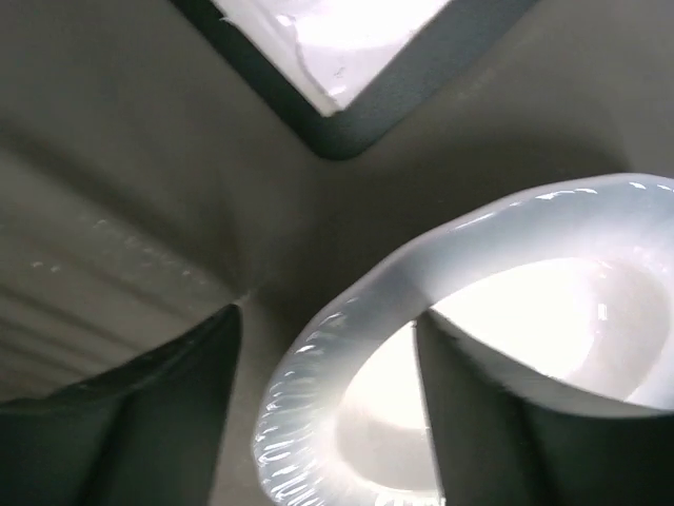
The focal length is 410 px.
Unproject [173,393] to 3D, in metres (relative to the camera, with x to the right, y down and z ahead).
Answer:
(-0.034, 0.029, 0.086)

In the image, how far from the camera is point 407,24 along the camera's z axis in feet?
0.357

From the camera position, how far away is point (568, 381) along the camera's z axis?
0.690 feet

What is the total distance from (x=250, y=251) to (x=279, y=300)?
0.085 feet

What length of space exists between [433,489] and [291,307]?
132mm

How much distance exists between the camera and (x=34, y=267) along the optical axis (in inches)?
5.16

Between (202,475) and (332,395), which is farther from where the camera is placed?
(332,395)

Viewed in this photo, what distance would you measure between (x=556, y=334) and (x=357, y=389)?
0.326 feet

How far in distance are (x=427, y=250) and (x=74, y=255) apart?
11.1 cm

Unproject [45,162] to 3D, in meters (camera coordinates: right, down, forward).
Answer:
(-0.081, -0.026, 0.114)

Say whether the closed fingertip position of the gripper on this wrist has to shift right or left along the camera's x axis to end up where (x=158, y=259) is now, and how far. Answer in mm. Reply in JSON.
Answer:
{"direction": "left", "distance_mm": 57}

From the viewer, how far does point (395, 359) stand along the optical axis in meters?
0.184

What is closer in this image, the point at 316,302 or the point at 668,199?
the point at 668,199

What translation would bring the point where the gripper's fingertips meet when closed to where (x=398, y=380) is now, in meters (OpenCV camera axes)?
(0.033, 0.038, 0.044)

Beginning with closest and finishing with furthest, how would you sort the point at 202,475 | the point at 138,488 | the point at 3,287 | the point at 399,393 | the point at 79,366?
the point at 138,488 → the point at 202,475 → the point at 3,287 → the point at 79,366 → the point at 399,393

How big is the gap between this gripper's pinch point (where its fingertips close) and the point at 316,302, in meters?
0.016

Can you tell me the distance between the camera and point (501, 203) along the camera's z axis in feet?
0.355

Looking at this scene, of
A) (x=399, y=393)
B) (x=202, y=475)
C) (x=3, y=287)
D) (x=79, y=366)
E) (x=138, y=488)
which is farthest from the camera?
(x=399, y=393)

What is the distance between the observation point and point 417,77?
12.0cm

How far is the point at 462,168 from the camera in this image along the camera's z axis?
143mm

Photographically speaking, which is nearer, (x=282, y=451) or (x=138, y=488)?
(x=138, y=488)

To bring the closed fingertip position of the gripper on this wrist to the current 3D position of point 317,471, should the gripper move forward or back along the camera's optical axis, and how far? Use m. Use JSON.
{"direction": "forward", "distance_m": 0.020}

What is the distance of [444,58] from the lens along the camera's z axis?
0.119 m

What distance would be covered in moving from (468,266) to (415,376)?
0.094 meters

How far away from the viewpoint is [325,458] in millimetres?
170

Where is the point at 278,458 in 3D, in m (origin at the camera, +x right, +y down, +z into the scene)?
(-0.022, 0.075, 0.152)

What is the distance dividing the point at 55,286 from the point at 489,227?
13.9 cm
